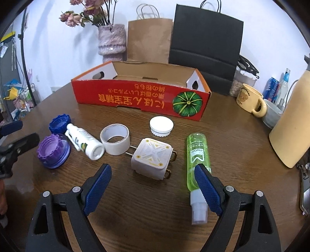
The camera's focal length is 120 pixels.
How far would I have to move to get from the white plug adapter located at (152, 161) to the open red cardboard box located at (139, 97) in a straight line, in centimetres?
14.5 centimetres
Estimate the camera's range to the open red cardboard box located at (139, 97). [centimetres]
23.1 centimetres
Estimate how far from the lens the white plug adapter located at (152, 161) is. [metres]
0.131 metres
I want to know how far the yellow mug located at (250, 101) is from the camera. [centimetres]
29.1 centimetres
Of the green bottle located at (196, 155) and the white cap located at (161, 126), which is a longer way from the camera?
the white cap
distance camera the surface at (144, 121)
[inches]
9.1 inches
